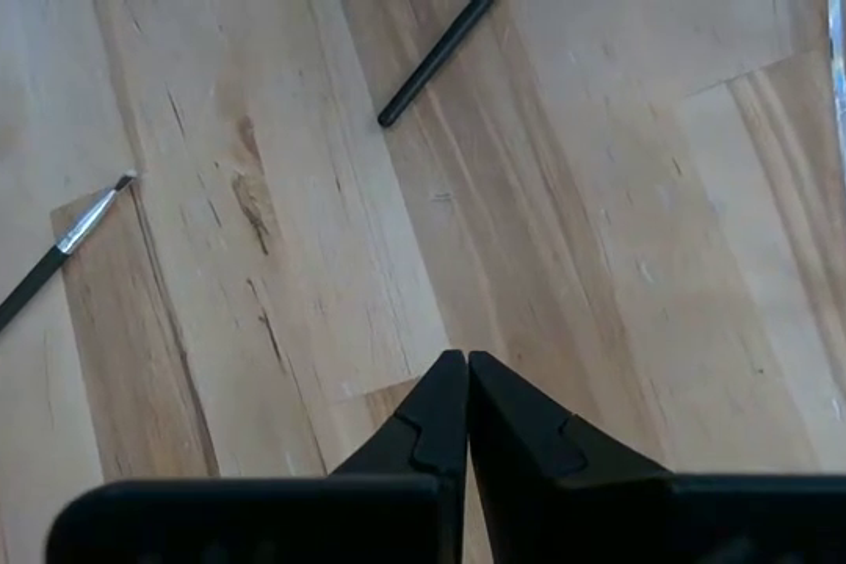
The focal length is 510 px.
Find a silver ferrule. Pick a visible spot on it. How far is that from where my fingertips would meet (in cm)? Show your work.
Where the fingertips would meet: at (473, 370), depth ≈ 10.9 cm
Silver ferrule: at (93, 216), depth ≈ 18.7 cm
Ahead = object depth - fingertip depth = 18.7 - 10.9 = 7.8 cm
Right of the fingertips ≈ -13.3 cm
Down from the fingertips ≈ -4.3 cm
Straight-line distance = √(ahead² + right² + down²) = √(7.8² + (-13.3)² + (-4.3)²) = 16.0 cm
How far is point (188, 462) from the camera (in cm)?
17.1
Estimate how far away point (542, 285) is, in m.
0.156
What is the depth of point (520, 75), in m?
0.164
